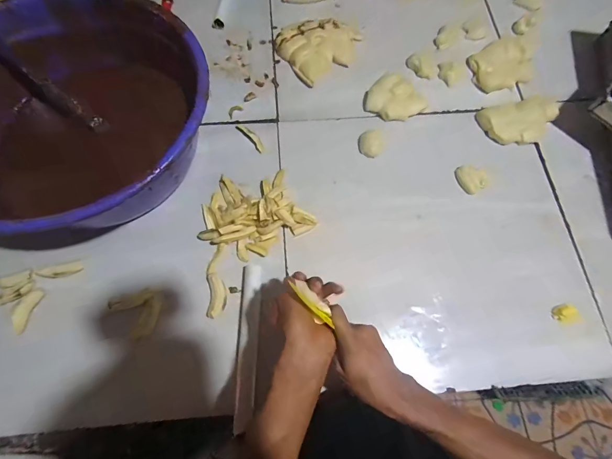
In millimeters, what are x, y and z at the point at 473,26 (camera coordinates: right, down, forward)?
(359, -436, 682)

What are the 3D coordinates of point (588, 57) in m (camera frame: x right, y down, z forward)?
(0.603, -0.366, 0.678)

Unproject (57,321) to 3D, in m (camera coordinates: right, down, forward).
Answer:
(-0.404, 0.149, 0.516)

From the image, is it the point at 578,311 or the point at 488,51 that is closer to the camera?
the point at 578,311

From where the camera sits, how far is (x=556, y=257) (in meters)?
0.529

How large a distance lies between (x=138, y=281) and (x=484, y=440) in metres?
0.633

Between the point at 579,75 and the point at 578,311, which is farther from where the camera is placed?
the point at 579,75

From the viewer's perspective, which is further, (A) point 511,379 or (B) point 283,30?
(B) point 283,30

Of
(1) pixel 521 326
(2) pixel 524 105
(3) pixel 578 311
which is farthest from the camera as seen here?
(2) pixel 524 105

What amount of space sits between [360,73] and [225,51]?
0.289m

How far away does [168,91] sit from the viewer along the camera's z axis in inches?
24.10

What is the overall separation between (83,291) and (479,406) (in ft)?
4.829

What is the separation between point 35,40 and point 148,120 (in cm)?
19.5

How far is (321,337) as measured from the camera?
0.348 meters

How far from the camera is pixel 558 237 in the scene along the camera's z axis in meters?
0.536

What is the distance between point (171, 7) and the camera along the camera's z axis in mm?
714

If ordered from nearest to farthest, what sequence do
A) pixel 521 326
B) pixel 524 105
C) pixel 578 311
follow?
pixel 578 311, pixel 521 326, pixel 524 105

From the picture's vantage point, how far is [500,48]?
67.1 cm

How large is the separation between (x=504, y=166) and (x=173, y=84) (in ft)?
2.103

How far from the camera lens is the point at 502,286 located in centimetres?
57.7

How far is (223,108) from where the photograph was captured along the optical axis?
618 mm

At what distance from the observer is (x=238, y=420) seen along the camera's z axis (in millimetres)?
423

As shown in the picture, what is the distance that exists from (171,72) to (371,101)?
388mm
